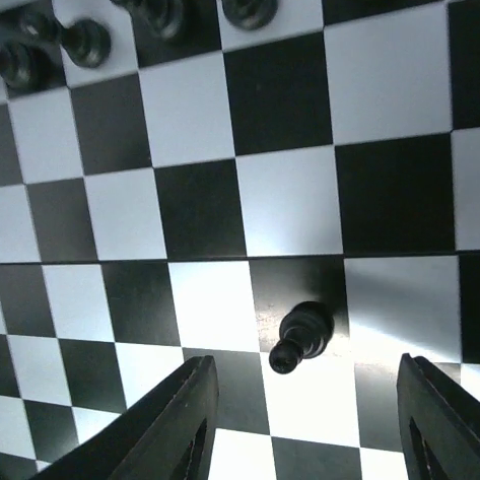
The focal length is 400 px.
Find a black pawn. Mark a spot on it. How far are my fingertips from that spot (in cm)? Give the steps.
Where the fingertips would meet: at (307, 379), depth ≈ 9.5 cm
Black pawn: at (307, 327), depth ≈ 11.9 cm
Ahead = object depth − fingertip depth = 11.9 − 9.5 = 2.4 cm
Right of the fingertips ≈ 0.1 cm
Down from the fingertips ≈ -0.7 cm
Straight-line distance = √(ahead² + right² + down²) = √(2.4² + 0.1² + (-0.7)²) = 2.5 cm
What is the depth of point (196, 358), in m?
0.089
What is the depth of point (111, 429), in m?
0.061
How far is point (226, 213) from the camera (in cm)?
12.9
